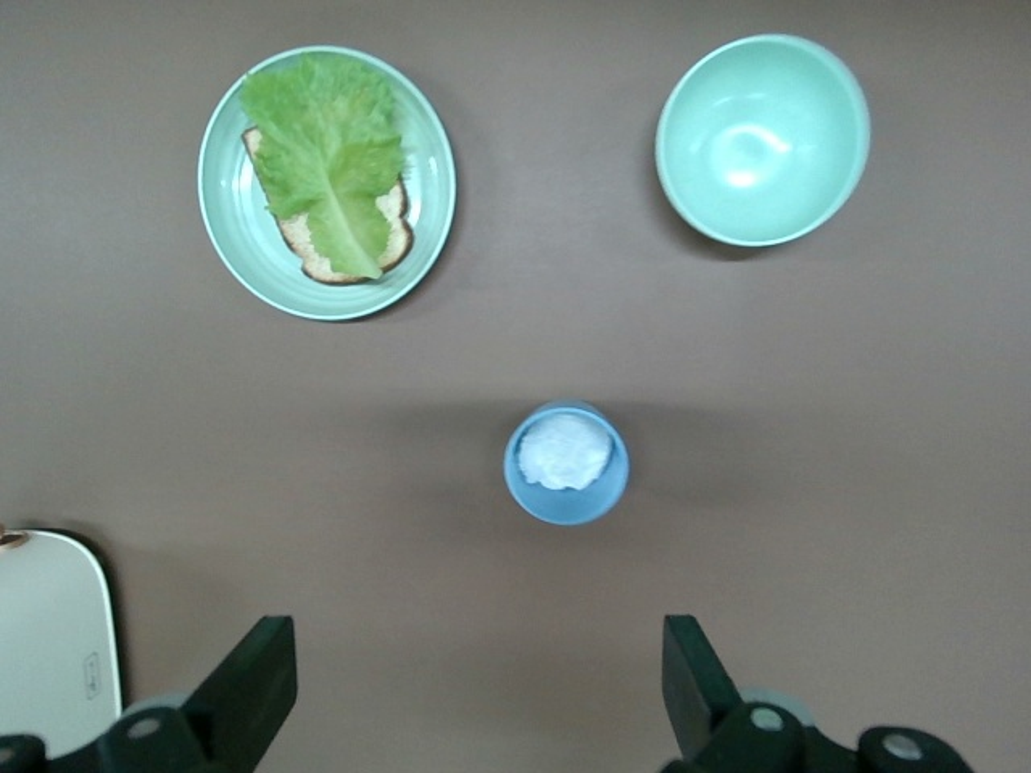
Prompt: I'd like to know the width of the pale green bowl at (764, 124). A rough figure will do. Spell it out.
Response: Fourteen centimetres

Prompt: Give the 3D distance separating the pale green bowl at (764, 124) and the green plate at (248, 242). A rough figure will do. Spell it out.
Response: Forty centimetres

